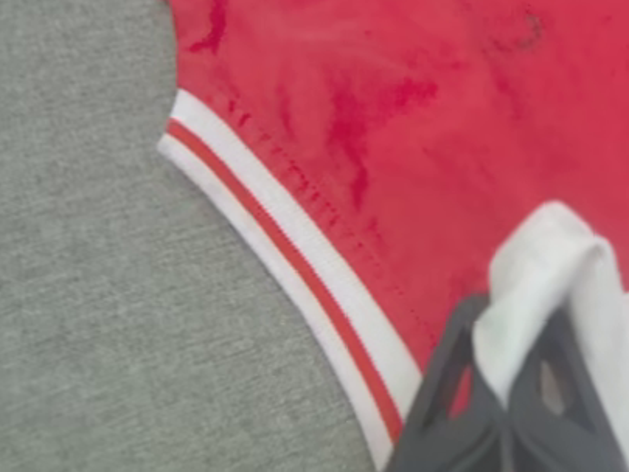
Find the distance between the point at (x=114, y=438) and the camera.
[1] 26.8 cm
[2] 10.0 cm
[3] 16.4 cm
3
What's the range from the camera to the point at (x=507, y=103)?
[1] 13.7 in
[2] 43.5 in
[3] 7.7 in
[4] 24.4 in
3
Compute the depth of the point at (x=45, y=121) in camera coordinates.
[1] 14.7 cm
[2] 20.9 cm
2
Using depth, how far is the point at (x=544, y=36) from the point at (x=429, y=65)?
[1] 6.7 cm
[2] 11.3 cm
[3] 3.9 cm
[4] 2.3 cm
3
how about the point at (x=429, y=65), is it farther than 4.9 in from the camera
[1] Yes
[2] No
1
